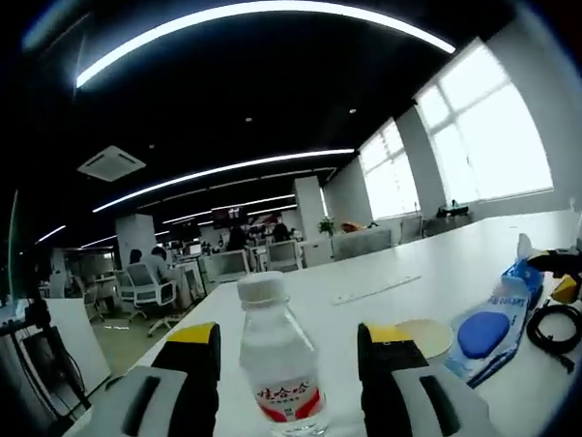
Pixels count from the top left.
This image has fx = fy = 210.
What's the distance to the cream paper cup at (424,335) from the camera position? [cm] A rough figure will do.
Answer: Approximately 15 centimetres.
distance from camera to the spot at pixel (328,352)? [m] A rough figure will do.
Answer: Approximately 0.28 metres.
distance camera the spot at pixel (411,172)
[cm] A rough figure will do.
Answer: Approximately 291 centimetres.
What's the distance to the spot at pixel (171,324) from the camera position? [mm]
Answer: Approximately 2126 millimetres.
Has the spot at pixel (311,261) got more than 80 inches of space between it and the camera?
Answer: Yes.
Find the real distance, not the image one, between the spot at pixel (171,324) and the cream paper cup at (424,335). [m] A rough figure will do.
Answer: Approximately 2.93 metres.
